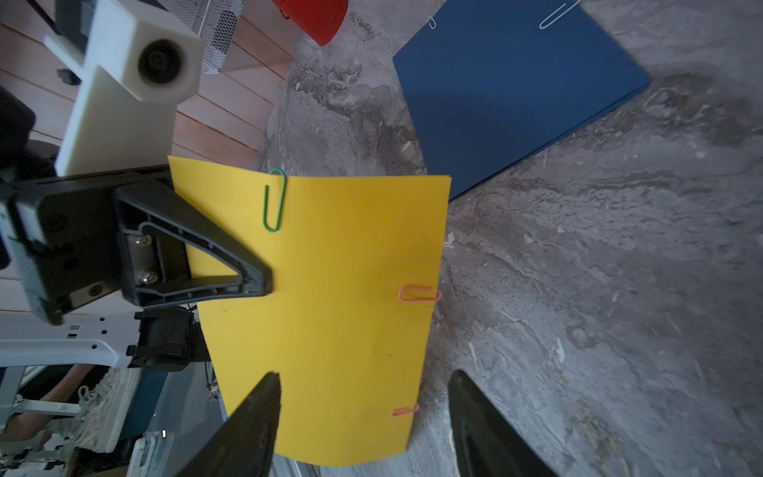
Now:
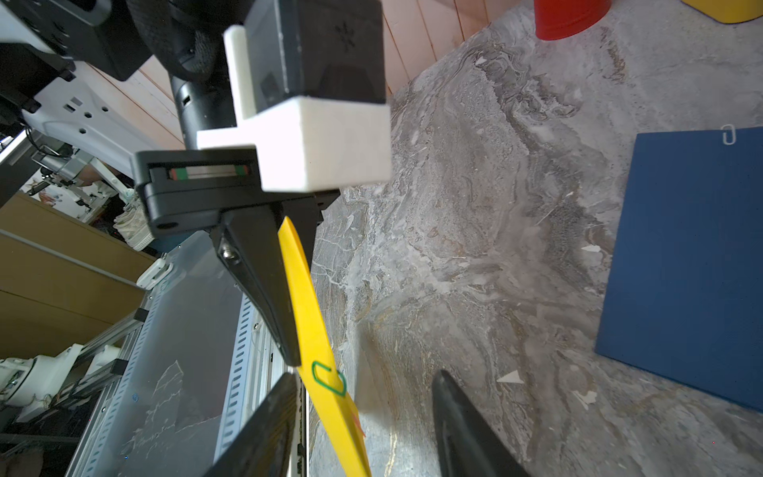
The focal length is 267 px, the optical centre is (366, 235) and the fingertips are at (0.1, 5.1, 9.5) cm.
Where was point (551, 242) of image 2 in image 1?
[385, 162]
